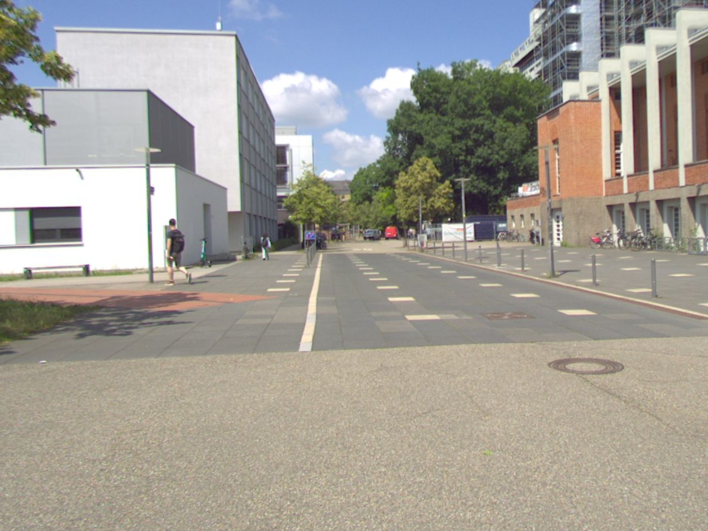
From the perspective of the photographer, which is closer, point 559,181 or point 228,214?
point 559,181

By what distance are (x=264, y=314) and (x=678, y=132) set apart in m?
25.4

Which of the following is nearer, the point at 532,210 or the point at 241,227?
the point at 241,227

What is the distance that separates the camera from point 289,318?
1108 cm

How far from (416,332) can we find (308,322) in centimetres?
215

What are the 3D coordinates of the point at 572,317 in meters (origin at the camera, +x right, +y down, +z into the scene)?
(3.71, 0.86, 10.32)

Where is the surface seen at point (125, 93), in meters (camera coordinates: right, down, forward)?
(-10.44, -7.74, 30.09)

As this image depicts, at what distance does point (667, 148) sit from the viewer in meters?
34.2

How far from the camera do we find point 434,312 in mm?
11723

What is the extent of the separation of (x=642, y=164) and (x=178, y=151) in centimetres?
2780

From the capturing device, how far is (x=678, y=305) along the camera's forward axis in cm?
1140

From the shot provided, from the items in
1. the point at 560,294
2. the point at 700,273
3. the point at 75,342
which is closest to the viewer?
the point at 75,342

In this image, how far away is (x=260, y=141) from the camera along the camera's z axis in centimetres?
6528

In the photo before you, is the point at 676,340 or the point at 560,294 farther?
the point at 560,294

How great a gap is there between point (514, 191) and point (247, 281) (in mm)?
50046

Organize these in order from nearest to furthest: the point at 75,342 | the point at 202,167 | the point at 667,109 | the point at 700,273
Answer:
the point at 75,342
the point at 700,273
the point at 667,109
the point at 202,167

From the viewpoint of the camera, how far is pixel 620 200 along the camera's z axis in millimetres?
35362

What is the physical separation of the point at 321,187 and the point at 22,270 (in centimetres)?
2415

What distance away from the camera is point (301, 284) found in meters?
18.7

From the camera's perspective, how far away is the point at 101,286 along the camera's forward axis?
2103cm

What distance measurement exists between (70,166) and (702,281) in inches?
1055

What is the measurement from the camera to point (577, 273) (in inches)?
800

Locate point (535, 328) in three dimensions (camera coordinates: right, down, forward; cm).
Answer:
(271, 92, 913)
